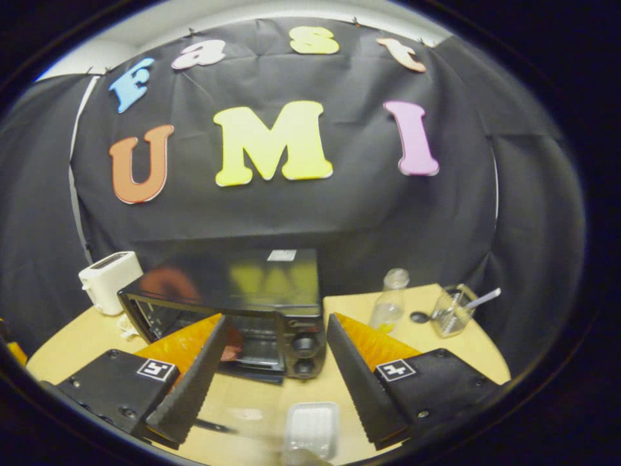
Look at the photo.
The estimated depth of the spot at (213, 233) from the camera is 60.2 cm.
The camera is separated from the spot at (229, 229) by 60.2 cm.
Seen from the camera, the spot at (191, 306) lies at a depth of 22.4 cm.
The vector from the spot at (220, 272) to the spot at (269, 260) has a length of 9.9 cm.
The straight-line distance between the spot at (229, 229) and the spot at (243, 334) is 37.3 cm.
